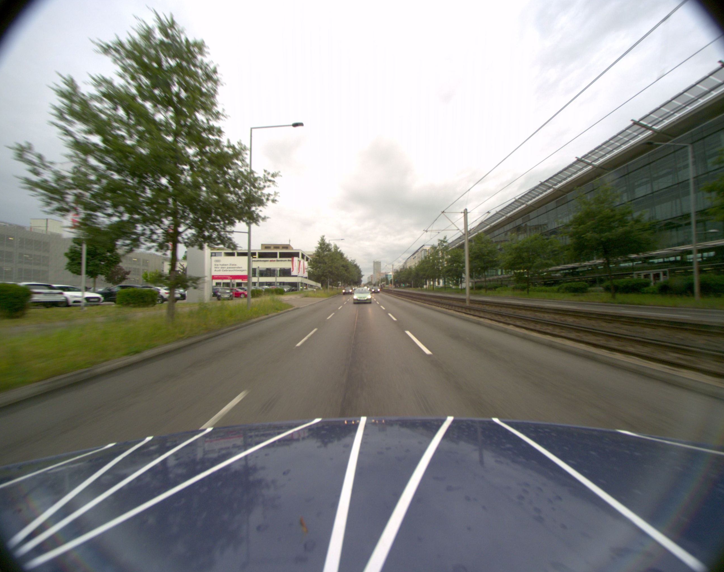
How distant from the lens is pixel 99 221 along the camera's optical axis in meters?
8.03

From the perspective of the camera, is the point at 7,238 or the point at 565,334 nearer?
the point at 565,334

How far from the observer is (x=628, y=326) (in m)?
8.71

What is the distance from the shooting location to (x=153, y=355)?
20.6ft

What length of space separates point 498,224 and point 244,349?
70734 millimetres

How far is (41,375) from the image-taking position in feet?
14.3

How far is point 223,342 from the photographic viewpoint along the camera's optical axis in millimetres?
8340

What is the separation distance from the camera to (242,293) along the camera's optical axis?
4000 centimetres

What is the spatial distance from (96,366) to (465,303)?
2199 centimetres

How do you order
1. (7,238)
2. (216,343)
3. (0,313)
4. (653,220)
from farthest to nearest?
(7,238) > (653,220) > (0,313) > (216,343)

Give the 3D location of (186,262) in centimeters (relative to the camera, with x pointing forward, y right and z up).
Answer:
(7791, -5315, 695)

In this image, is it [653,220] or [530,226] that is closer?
[653,220]

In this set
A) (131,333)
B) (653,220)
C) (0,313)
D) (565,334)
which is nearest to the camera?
(131,333)

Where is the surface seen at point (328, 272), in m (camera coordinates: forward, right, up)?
(44.60, -5.82, 2.31)

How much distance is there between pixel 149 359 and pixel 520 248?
4165 cm

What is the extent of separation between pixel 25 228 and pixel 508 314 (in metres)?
75.6

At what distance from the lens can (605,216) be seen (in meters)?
20.9

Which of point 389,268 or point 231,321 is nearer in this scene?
point 231,321

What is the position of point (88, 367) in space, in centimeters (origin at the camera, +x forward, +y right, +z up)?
(514, -547, -162)

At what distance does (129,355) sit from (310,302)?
21.5 meters

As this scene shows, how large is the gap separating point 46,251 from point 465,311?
244 ft

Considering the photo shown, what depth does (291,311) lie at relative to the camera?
17969mm

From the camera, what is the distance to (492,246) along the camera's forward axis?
151 feet
